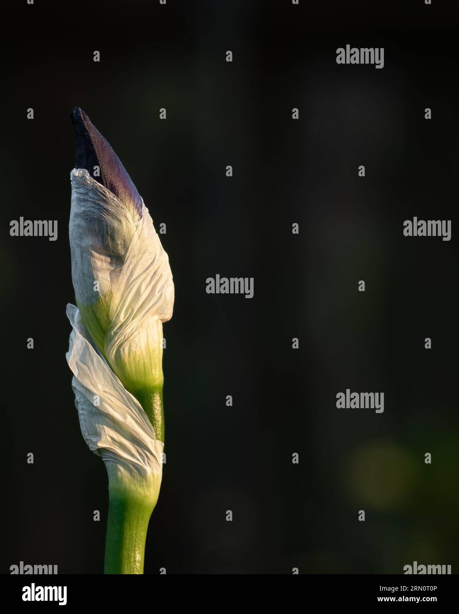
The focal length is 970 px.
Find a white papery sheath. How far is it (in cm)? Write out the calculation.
Location: (111, 414)
Endpoints: (67, 305), (147, 486)
Size in the image = √((147 − 67)² + (486 − 305)²) = 198 px
True size ≈ 4.8 cm
Distance = focal length × true size ÷ size in the image = 970 × 4.8 ÷ 198 = 23.5 cm
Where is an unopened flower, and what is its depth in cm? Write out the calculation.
Location: (119, 328)
Endpoints: (81, 111), (137, 571)
Size in the image = √((137 − 81)² + (571 − 111)²) = 463 px
True size ≈ 11.3 cm
Distance = focal length × true size ÷ size in the image = 970 × 11.3 ÷ 463 = 23.7 cm
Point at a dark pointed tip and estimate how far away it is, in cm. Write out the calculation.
Location: (104, 162)
Endpoints: (70, 114), (141, 216)
Size in the image = √((141 − 70)² + (216 − 114)²) = 124 px
True size ≈ 3.0 cm
Distance = focal length × true size ÷ size in the image = 970 × 3.0 ÷ 124 = 23.5 cm
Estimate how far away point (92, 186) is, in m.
0.231
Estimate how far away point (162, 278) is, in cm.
24.3
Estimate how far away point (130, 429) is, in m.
0.235
